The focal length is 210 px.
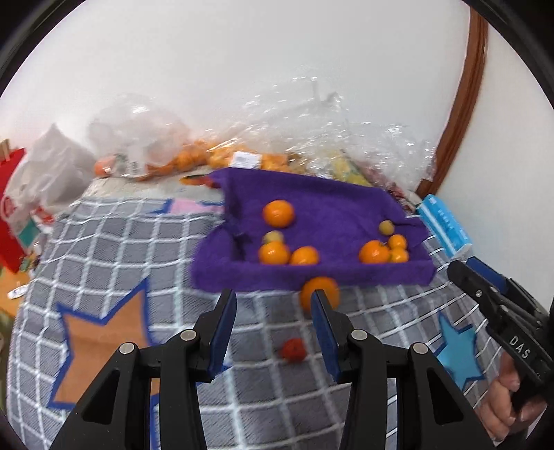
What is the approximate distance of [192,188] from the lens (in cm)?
33.4

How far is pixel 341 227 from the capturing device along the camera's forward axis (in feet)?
1.106

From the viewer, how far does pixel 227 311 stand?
3.77 inches

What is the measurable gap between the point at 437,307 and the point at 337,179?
31.3 cm

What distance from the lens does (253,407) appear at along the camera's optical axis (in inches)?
5.24

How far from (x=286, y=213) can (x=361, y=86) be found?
398mm

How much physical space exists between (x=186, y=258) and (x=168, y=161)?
0.210 meters

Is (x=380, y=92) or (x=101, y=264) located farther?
(x=380, y=92)

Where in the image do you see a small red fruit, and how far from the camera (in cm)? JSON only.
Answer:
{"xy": [293, 350], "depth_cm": 17.1}

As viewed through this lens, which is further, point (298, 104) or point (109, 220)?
point (298, 104)

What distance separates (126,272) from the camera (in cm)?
19.9

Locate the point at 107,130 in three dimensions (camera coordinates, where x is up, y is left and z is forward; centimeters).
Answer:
(13.9, 21.0, 18.1)

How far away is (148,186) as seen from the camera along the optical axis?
12.42 inches

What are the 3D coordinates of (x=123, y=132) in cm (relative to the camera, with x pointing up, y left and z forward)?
(14.4, 20.1, 20.4)

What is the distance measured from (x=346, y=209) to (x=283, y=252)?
0.675ft

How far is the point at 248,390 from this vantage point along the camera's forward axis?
0.473ft

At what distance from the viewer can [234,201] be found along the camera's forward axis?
0.301 m

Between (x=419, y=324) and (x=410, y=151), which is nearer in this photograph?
(x=419, y=324)
